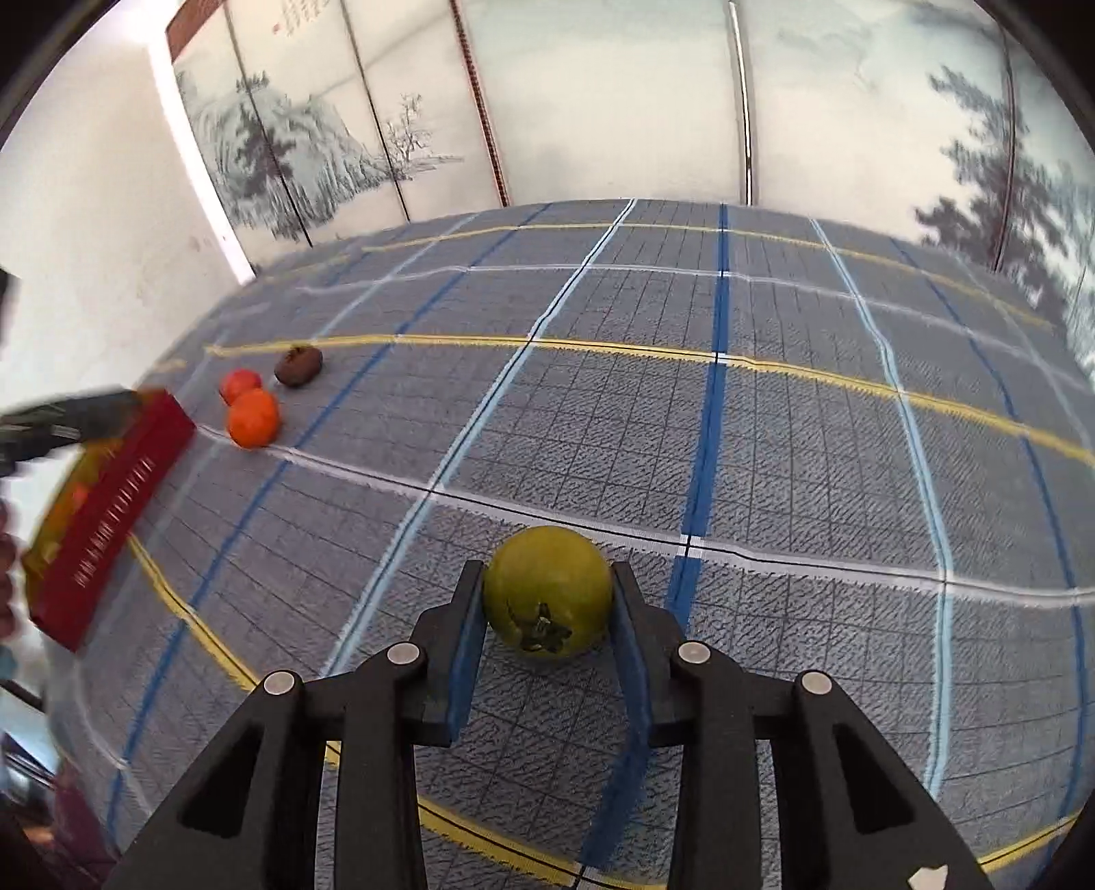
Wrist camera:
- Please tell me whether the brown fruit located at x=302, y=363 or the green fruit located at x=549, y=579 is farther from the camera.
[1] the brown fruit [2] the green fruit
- 1
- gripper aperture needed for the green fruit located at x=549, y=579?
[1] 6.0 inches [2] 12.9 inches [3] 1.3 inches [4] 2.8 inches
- 3
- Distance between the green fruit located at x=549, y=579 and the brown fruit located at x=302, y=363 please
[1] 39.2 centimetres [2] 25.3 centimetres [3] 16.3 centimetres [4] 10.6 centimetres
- 2
